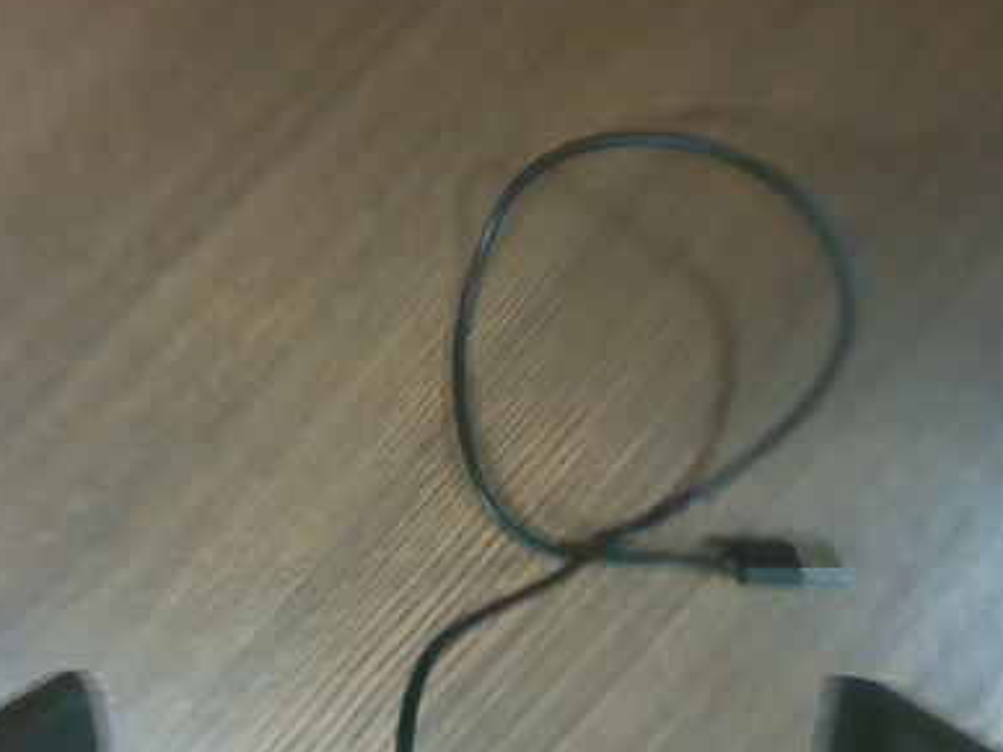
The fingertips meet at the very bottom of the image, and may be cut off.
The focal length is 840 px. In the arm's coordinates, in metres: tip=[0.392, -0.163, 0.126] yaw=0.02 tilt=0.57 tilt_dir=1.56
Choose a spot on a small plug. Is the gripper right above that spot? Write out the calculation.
Small plug: at (768, 558)
Where the gripper would land: (467, 608)
Offset right in the image ≈ 0.082 m
Offset up in the image ≈ 0.013 m
Image right, in the arm's axes = (cos(yaw), sin(yaw)) = (cos(0.02), sin(0.02)) = (1.000, 0.020)
Image up, in the arm's axes = (-sin(yaw), cos(yaw)) = (-0.020, 1.000)
Move = offset right × image right + offset up × image up = 0.082 × (1.000, 0.020) + 0.013 × (-0.020, 1.000) = (0.082, 0.015) m
Goal = tip + move = (0.392, -0.163) + (0.082, 0.015) = (0.474, -0.148) m
Distance to move = √(0.082² + 0.015²) = 0.083 m
Lined up (within 0.02 m)? 0.083 ≥ 0.02, so no
